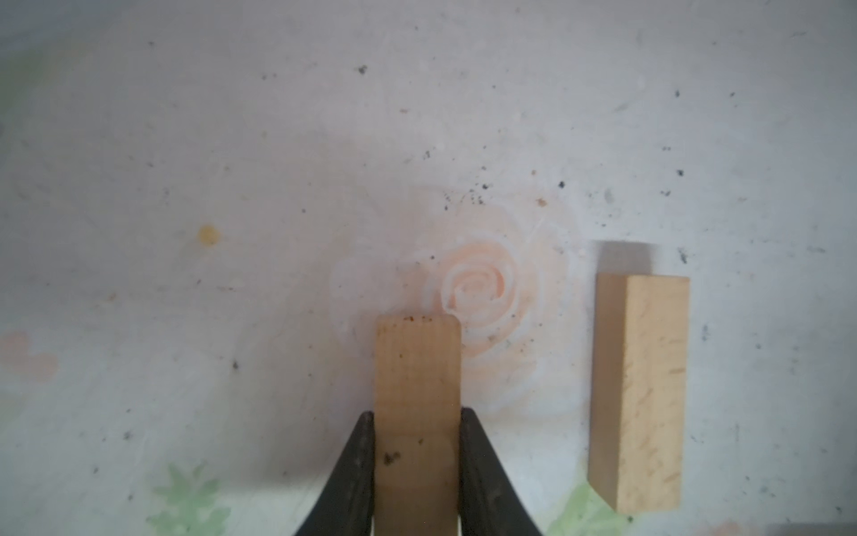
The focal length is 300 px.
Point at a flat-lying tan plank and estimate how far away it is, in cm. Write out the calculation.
Pixel: (418, 343)
Edge pixels: (374, 425), (459, 425)
Apparent size = 459 - 374 = 85 px
True size: about 2.3 cm
Depth = focal length * true size / apparent size = 300 * 2.3 / 85 = 8.1 cm
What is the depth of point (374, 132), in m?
0.10
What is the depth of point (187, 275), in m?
0.09
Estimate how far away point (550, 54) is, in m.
0.11
